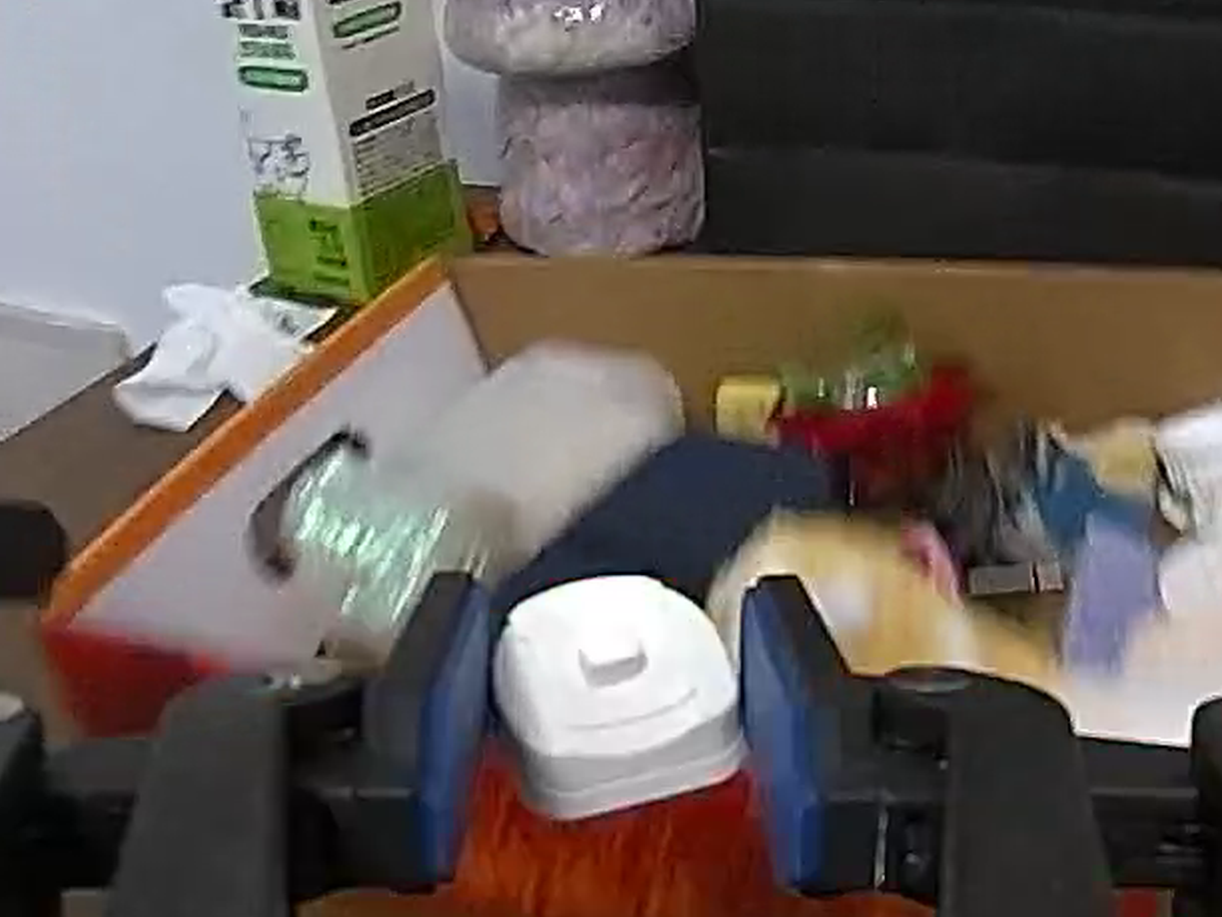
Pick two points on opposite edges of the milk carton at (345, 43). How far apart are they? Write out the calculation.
True size ≈ 9.1 cm
Endpoints: (232, 59), (432, 32)
Size in pixels = √((432 − 232)² + (59 − 32)²) = 202 px
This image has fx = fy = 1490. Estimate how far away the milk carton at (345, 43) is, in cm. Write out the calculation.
Distance from the camera = focal length × true size / size in pixels = 1490 × 9.1 / 202 = 67.1 cm
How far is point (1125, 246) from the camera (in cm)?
54.9
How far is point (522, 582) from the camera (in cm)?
40.1
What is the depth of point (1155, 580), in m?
0.386
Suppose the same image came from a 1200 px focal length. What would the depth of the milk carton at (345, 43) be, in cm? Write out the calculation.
Distance from the camera = focal length × true size / size in pixels = 1200 × 9.1 / 202 = 54.1 cm
